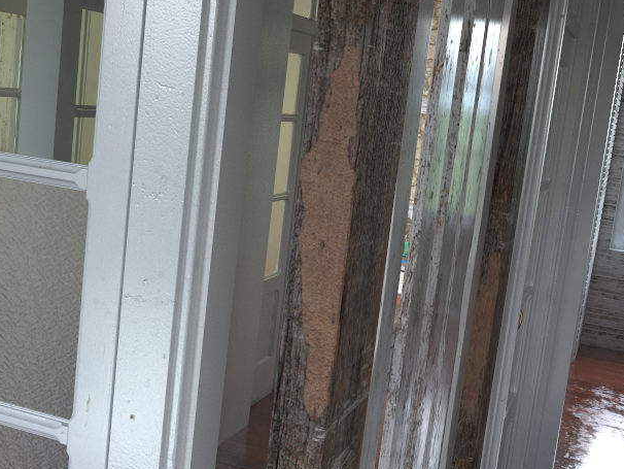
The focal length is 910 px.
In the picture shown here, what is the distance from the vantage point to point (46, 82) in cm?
148

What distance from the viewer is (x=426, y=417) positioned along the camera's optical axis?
1.87 metres

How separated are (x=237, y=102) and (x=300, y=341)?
498mm

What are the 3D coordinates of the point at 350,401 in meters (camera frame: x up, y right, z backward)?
(-0.21, 0.05, -1.14)

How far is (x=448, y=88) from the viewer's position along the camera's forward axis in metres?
1.57

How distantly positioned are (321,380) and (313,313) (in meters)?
0.08

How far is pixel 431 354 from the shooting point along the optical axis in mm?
1814

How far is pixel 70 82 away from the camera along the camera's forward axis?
1.46 meters

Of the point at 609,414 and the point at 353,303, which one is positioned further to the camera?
the point at 609,414

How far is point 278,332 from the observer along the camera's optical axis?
17.6 feet

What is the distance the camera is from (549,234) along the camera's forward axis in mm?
3626

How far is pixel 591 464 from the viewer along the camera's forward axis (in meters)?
4.85

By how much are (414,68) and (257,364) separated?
3941 millimetres

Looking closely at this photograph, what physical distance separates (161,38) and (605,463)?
13.9 feet

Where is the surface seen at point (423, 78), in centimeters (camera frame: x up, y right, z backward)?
(24, 17, -140)

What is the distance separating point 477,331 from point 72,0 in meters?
1.31

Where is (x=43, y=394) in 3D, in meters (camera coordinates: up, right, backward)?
(-0.27, -0.46, -1.55)

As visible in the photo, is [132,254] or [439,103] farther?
[439,103]

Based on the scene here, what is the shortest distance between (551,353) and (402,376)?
2.37 metres

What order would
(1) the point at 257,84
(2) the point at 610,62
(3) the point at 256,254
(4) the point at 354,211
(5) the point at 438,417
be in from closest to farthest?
(4) the point at 354,211 → (5) the point at 438,417 → (2) the point at 610,62 → (1) the point at 257,84 → (3) the point at 256,254

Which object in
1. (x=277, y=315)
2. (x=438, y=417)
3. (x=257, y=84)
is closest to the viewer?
(x=438, y=417)

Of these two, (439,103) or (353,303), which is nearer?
(353,303)

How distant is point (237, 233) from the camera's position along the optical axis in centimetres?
149
